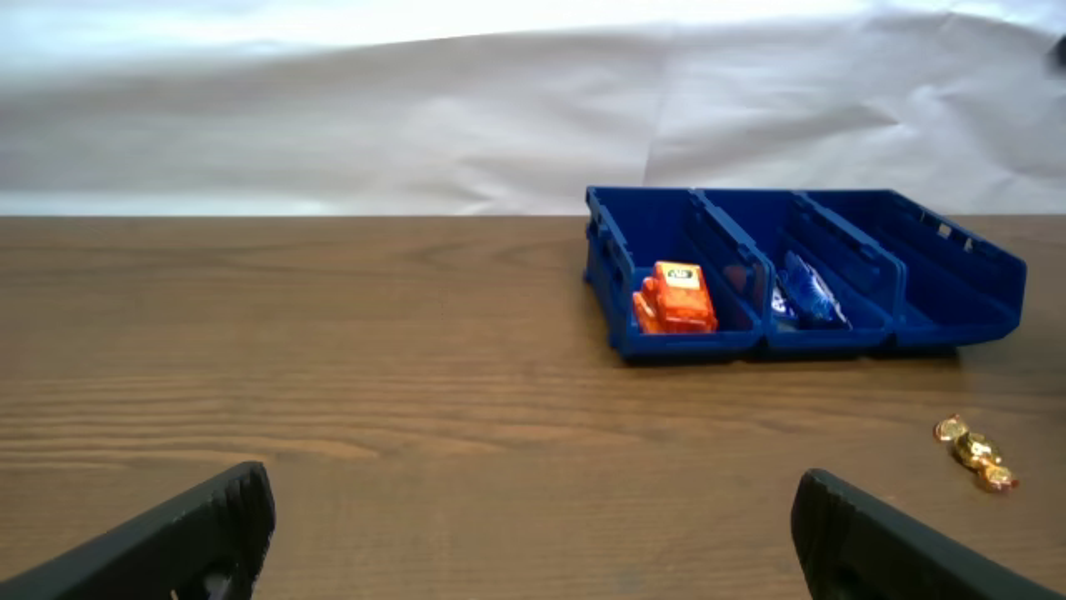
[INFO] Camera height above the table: 25.1 cm
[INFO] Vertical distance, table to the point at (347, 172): 5.1 cm
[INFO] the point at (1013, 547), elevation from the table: 0.0 cm
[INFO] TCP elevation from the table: 16.9 cm
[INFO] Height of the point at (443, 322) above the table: 0.0 cm
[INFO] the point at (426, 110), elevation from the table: 11.9 cm
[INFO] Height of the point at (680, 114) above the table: 12.0 cm
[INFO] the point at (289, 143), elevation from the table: 8.2 cm
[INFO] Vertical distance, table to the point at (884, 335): 3.2 cm
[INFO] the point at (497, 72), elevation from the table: 15.7 cm
